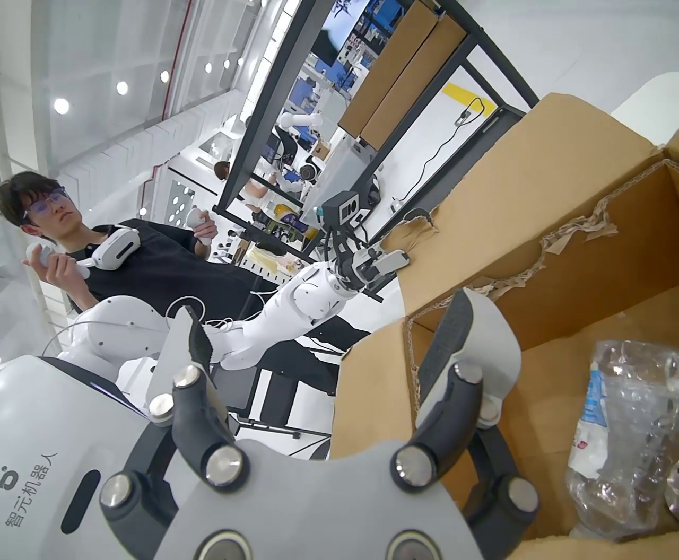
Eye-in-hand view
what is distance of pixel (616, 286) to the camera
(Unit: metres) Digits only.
0.223
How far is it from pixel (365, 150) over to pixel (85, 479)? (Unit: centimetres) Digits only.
81.3
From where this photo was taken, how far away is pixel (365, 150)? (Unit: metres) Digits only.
0.697
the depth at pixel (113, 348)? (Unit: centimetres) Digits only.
39.7
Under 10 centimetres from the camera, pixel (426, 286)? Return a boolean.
False
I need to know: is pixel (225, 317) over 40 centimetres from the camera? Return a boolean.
True
